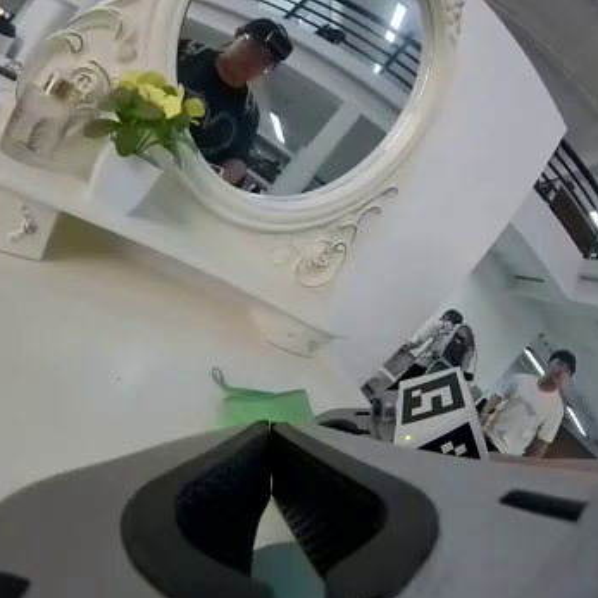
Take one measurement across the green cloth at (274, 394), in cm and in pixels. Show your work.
Physical size ≈ 8.8 cm
Edges: (224, 397), (306, 393)
Size in the image = sqrt((306 - 224)^2 + (397 - 393)^2) = 82 px
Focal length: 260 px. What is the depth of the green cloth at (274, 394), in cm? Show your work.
Distance from the camera = focal length * physical size / size in the image = 260 * 8.8 / 82 = 27.9 cm
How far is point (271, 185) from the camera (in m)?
2.991
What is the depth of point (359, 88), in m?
2.437
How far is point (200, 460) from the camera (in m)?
0.071
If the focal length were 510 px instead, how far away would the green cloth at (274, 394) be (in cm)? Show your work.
Distance from the camera = focal length * physical size / size in the image = 510 * 8.8 / 82 = 54.7 cm
